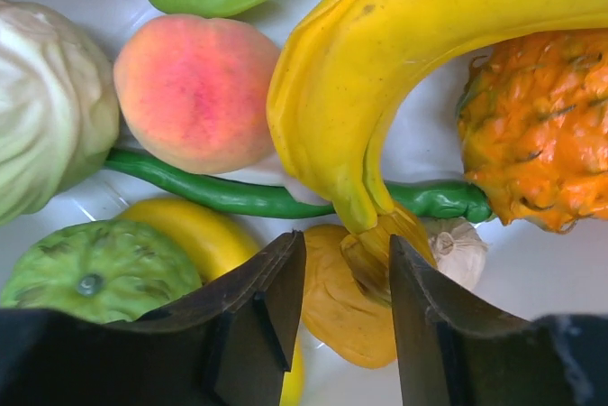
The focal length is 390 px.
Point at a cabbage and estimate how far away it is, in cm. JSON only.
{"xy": [42, 94], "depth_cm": 14.1}
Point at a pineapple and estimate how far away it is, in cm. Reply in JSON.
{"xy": [597, 121], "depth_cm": 14.2}
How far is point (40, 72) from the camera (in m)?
0.140
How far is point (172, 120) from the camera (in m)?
0.157
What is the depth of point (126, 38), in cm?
20.5
